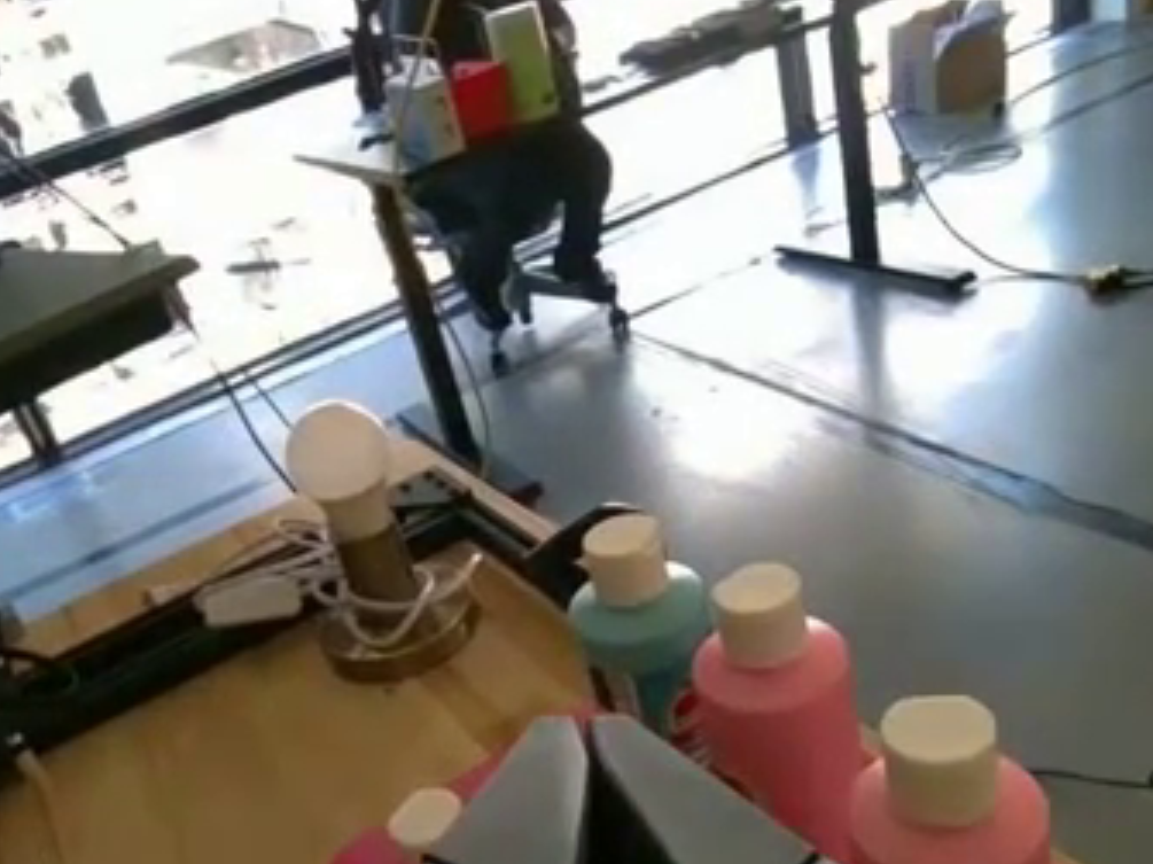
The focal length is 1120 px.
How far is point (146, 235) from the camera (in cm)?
349.9
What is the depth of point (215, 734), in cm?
64.2
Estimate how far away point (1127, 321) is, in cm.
262.8
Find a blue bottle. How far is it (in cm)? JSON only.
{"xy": [645, 597], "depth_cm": 38.5}
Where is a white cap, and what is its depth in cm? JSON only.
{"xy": [941, 731], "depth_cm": 26.9}
